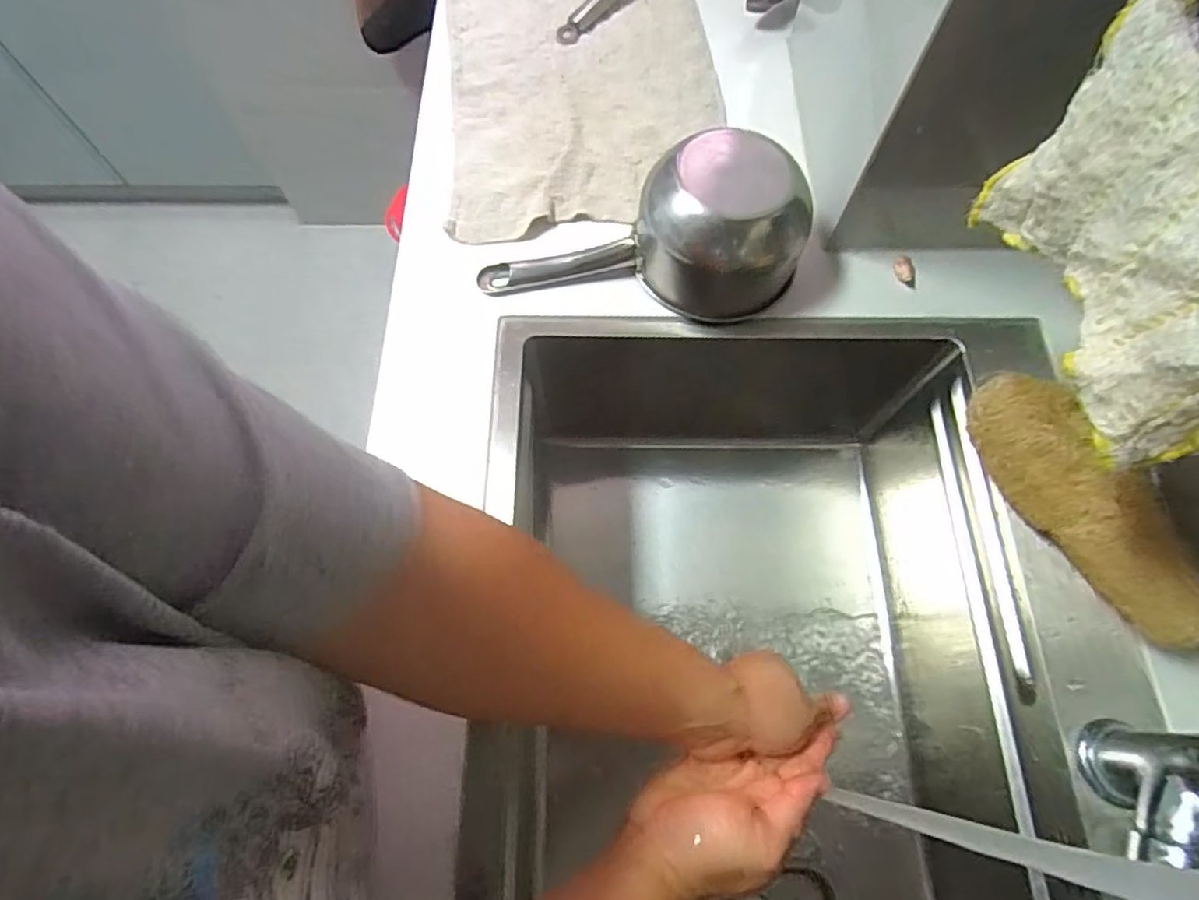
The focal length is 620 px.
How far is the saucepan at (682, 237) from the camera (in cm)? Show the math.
Opposite edges: (492, 296), (749, 130)
Actual size ≈ 24.2 cm
Apparent size = √((749 - 492)² + (296 - 130)²) = 306 px
Distance from the camera = focal length × actual size / apparent size = 620 × 24.2 / 306 = 49.0 cm
